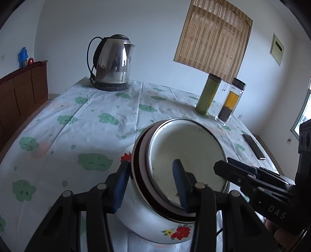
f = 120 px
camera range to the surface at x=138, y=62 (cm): 157.1
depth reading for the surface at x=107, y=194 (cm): 6.7
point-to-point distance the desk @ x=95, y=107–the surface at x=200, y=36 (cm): 186.3
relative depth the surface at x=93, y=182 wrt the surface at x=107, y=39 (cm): -22.2
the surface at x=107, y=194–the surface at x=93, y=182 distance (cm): 13.2
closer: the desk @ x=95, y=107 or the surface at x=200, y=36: desk @ x=95, y=107
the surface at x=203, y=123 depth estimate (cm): 44.1
